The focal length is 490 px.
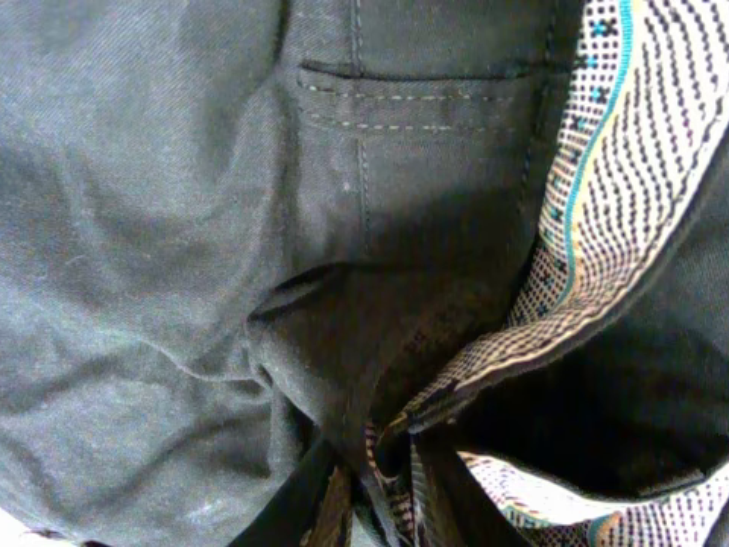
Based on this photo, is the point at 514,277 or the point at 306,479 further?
the point at 514,277

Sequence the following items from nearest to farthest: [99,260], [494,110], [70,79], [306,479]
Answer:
[306,479] < [494,110] < [70,79] < [99,260]

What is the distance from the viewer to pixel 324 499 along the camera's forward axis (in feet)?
0.216

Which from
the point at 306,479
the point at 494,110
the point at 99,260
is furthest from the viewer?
the point at 99,260

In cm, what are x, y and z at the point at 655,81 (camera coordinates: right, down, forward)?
(4.6, -3.0, 7.5)

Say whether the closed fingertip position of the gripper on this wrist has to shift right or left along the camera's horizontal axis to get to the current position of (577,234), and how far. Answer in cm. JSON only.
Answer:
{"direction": "right", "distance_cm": 3.8}

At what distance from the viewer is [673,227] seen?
8.0cm

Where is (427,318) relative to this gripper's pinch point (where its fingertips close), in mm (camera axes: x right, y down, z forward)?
(11, -25, 11)

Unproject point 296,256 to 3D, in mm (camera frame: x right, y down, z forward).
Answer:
(-17, -5, 127)

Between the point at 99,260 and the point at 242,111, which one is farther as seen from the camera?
the point at 99,260

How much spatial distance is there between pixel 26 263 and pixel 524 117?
0.465ft

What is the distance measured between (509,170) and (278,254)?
61 mm

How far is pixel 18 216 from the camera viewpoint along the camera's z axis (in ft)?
0.468

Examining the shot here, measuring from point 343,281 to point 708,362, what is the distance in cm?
8.3

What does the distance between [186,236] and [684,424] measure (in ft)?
0.422

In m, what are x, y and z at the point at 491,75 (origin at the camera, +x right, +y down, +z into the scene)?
(0.025, -0.038, 0.094)

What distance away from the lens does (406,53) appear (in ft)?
0.318

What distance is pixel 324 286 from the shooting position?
0.122m

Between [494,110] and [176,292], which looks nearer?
[494,110]

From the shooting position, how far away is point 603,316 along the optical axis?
8.5 centimetres

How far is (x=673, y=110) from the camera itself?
0.244 ft

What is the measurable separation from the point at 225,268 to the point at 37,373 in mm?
96

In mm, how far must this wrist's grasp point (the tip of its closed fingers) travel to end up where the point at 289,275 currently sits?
54

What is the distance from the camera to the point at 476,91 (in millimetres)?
96

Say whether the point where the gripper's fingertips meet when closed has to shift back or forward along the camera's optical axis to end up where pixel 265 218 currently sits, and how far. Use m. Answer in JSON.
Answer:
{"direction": "forward", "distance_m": 0.029}

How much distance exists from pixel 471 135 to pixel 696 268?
55 mm

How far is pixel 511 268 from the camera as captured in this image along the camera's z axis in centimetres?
10.9
